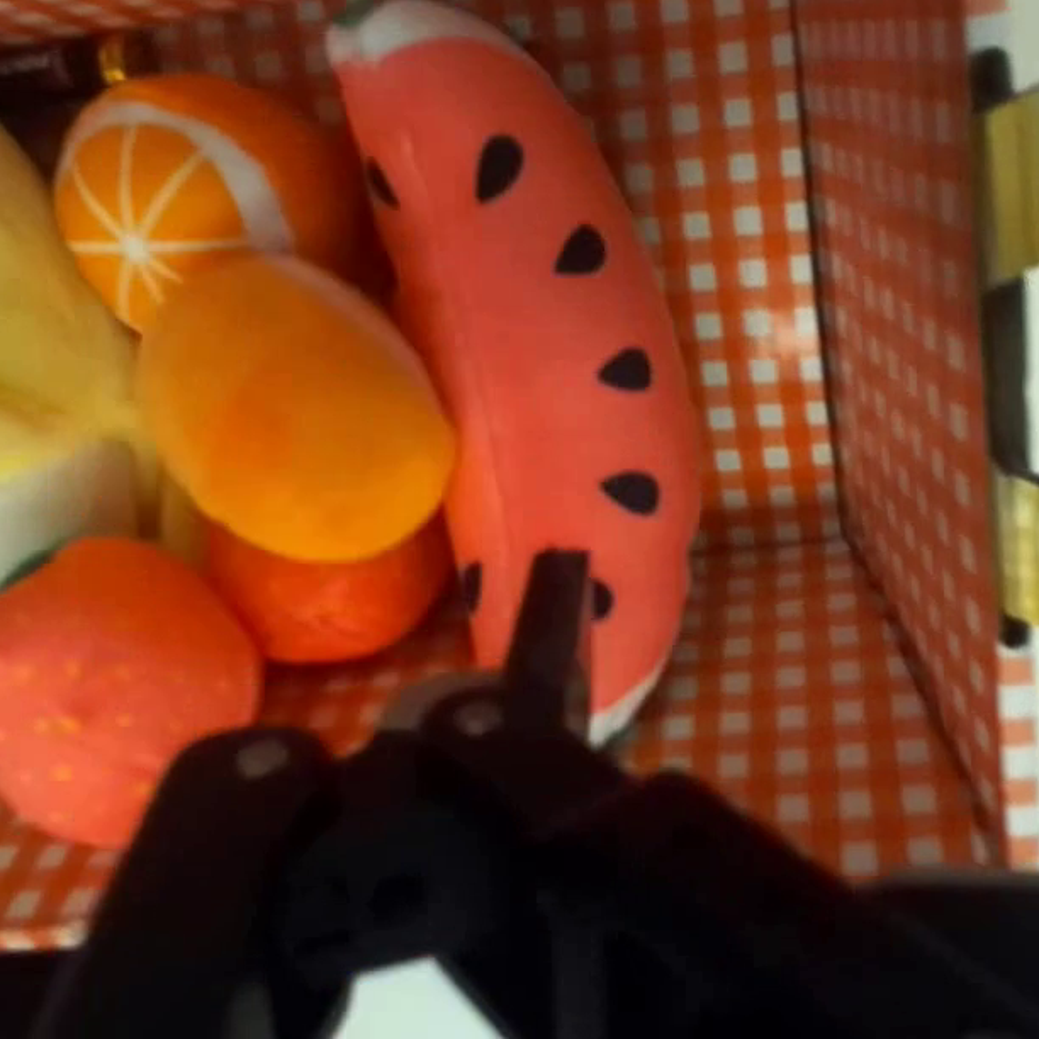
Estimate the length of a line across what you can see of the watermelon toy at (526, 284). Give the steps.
Actual size: about 12.5 cm
Edge pixels: (460, 10), (631, 720)
Apparent size = sqrt((631 - 460)^2 + (720 - 10)^2) = 730 px
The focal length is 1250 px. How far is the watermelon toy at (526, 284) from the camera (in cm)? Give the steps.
Distance from the camera = focal length * actual size / apparent size = 1250 * 12.5 / 730 = 21.4 cm
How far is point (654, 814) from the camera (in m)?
0.094
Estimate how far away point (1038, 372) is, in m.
0.269
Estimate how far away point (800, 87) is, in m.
0.249
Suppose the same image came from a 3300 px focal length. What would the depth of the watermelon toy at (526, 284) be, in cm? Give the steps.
Distance from the camera = focal length * actual size / apparent size = 3300 * 12.5 / 730 = 56.5 cm
